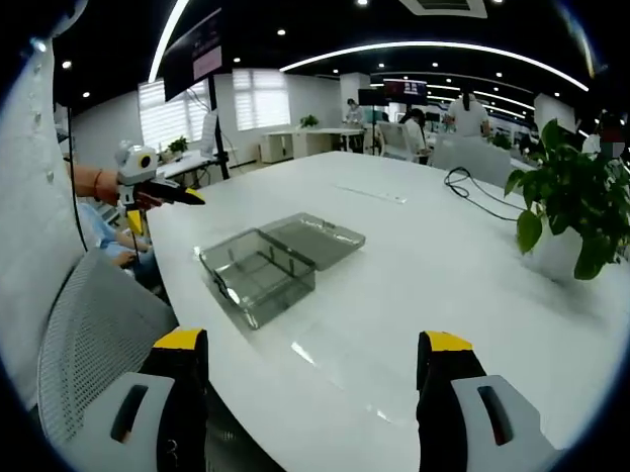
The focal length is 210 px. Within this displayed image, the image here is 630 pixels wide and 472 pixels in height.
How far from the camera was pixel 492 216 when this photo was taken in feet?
1.518

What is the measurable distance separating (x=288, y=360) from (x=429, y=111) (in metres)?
7.350

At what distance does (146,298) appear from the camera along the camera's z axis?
231 mm

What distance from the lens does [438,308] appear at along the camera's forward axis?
24.4 cm

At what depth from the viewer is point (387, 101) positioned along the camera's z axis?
2.300 metres

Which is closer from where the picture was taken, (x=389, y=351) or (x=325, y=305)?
(x=389, y=351)

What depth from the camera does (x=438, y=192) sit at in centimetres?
62.3

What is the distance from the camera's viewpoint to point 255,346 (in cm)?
22.1

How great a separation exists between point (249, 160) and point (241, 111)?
1301 millimetres

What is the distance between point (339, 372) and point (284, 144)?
5.176m

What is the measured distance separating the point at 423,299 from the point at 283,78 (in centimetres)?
644.0

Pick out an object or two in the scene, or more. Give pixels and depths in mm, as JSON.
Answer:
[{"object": "box", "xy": [260, 265], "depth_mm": 354}]

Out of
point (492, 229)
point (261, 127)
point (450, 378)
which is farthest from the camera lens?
point (261, 127)

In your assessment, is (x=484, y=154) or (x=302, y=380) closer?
(x=302, y=380)

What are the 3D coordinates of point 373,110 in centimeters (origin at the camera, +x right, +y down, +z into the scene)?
(102.6, -219.1, 318.6)

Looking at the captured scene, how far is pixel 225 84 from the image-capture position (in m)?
3.914

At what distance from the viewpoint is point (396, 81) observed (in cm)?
206.1

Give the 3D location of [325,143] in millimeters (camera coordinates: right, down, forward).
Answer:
(210, -1910, 4110)
